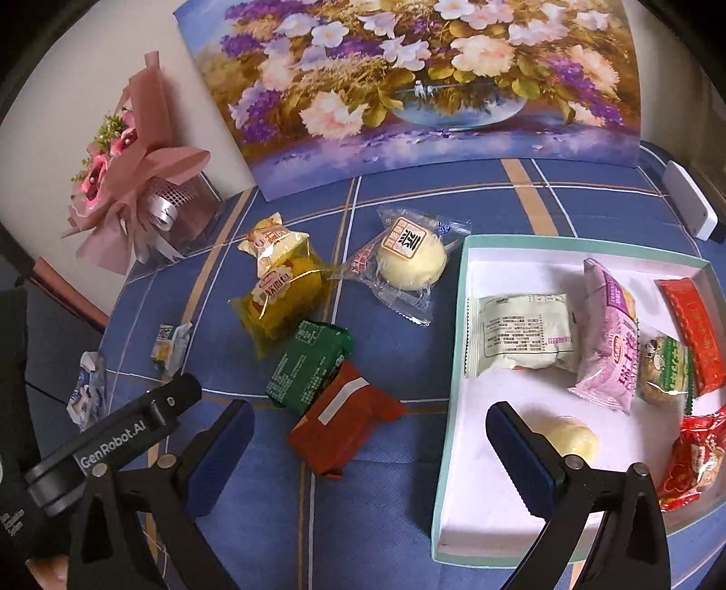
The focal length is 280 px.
Distance of the point at <364, 533> from the lens? Tell me briefly.
Close to 6.0 inches.
what is distance of the point at <358, 296> to the camera
Tell me briefly.
Roughly 9.9 inches from the viewpoint.
From the point at <360, 359>, how far is the point at <400, 301>? Answer in a sentence.
It's about 2.2 inches.
distance camera the point at <303, 457>
Answer in a sentence.
It's roughly 6.8 inches from the lens.
